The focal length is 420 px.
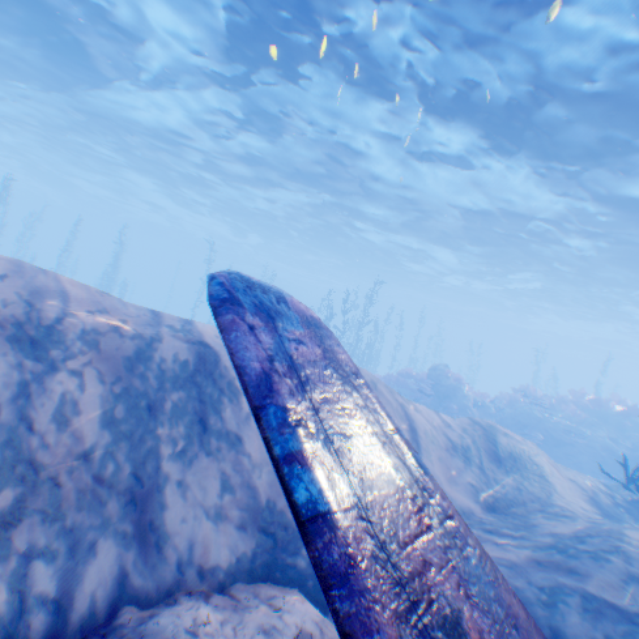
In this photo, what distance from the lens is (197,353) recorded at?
18.8ft

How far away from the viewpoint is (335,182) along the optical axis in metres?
25.5

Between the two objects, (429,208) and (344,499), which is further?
(429,208)

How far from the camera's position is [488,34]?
36.0 ft

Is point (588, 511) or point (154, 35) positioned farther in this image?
point (154, 35)

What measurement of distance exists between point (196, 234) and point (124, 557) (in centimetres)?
6455

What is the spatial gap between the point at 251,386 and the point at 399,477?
1.58 meters

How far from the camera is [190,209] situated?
46759mm

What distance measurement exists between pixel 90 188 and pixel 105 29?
40.3m

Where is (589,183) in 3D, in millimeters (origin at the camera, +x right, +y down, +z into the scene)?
(11510, -5795, 17074)

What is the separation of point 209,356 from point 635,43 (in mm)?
12728

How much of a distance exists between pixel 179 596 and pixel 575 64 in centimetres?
1468

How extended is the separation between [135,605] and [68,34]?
855 inches

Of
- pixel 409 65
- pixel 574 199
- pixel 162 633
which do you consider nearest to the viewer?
pixel 162 633

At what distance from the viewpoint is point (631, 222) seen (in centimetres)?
1951

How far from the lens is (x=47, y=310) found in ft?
16.2

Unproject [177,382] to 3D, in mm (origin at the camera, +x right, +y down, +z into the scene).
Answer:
(-1747, 760, 5275)

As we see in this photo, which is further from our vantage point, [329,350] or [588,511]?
[588,511]

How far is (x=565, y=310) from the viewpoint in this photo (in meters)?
43.5

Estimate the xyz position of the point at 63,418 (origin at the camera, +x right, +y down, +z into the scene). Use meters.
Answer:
(-2.53, 0.97, 4.30)

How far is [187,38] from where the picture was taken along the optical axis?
15209mm

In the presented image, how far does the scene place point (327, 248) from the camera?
154 ft

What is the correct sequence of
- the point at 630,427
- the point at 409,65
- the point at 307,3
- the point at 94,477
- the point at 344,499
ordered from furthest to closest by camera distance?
the point at 630,427 → the point at 409,65 → the point at 307,3 → the point at 94,477 → the point at 344,499
